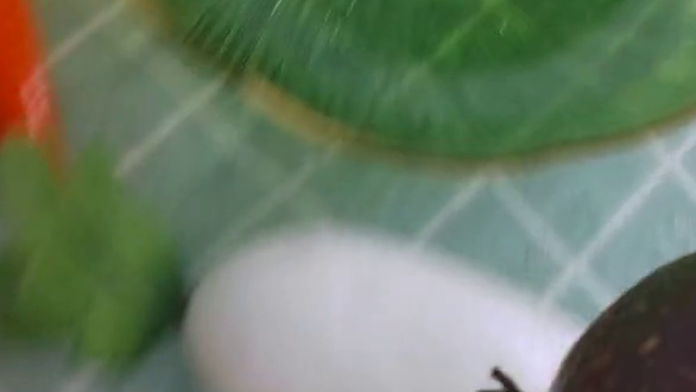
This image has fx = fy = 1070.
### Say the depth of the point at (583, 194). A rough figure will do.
35 cm.

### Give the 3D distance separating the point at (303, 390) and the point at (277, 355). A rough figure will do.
1 cm.

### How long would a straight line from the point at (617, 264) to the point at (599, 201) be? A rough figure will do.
2 cm.

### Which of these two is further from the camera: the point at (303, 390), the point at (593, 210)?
The point at (593, 210).

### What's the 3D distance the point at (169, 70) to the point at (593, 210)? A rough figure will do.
14 cm.

